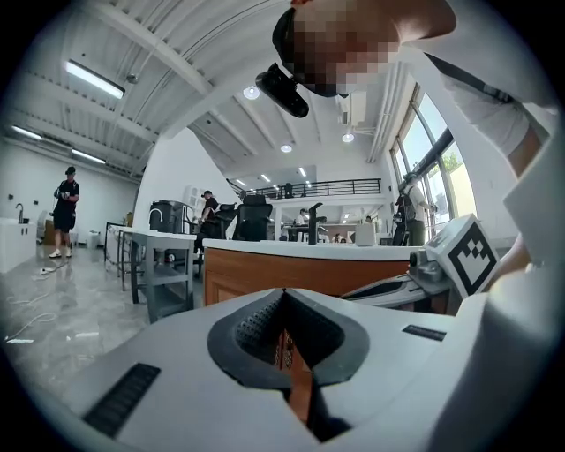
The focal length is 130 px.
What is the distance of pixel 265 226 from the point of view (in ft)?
5.157

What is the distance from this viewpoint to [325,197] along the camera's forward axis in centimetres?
647.2

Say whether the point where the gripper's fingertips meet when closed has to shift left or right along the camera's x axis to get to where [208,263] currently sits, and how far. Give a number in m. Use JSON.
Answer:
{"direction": "left", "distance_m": 0.250}

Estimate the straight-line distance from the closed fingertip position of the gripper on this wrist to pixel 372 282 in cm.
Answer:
21.3

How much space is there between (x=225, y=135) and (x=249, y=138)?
1411 millimetres

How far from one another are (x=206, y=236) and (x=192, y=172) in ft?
10.371

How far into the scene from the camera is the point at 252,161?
27.808ft

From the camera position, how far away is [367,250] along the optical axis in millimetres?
239

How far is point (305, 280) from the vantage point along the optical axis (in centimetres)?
27.4

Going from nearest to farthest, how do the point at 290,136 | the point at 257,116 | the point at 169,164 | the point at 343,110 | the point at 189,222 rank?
the point at 189,222
the point at 169,164
the point at 343,110
the point at 257,116
the point at 290,136

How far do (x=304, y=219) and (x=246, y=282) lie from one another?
14.869 ft

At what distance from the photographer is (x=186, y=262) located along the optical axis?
0.994m

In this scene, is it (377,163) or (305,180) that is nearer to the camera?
(377,163)

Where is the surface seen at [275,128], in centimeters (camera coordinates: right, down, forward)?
(-36.7, -519.2, 625.1)

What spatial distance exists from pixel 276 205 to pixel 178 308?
6700 mm

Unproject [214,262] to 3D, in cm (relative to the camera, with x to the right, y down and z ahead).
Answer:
(-21.3, 12.2, 38.1)

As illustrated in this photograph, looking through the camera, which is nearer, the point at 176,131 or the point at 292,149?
the point at 176,131

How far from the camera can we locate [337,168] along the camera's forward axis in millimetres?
6618

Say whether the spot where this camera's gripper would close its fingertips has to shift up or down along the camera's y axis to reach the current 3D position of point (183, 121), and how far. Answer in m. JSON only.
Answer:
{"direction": "up", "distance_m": 1.871}

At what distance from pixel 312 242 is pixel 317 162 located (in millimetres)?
7552

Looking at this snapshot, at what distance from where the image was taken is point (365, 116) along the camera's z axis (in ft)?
13.507

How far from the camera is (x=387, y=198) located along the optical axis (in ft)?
16.971

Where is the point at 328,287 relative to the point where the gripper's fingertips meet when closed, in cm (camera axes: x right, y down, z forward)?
(8.9, 7.9, 14.4)

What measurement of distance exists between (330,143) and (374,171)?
2923 mm

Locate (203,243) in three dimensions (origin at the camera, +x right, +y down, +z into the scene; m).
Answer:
(-0.273, 0.066, 0.415)

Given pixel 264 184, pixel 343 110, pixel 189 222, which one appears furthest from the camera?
pixel 264 184

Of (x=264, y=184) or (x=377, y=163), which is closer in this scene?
(x=377, y=163)
